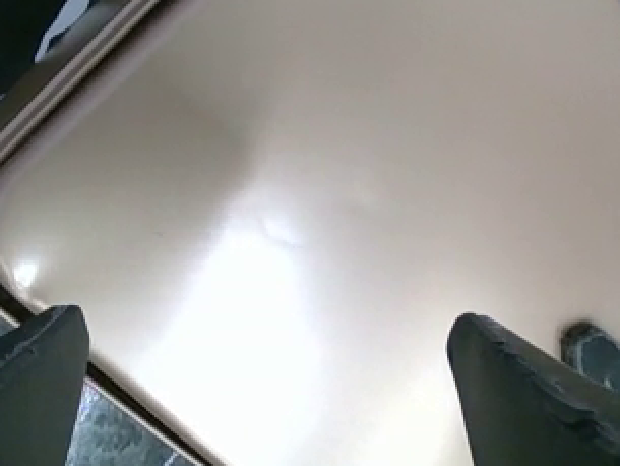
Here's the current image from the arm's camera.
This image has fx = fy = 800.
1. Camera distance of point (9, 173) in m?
0.189 metres
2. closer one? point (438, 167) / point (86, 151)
Point (86, 151)
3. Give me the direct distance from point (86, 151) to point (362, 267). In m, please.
0.084 metres
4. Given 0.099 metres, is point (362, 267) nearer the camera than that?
No
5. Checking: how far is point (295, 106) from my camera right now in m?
0.208 metres
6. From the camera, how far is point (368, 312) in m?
0.232 metres
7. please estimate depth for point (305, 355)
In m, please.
0.228 metres
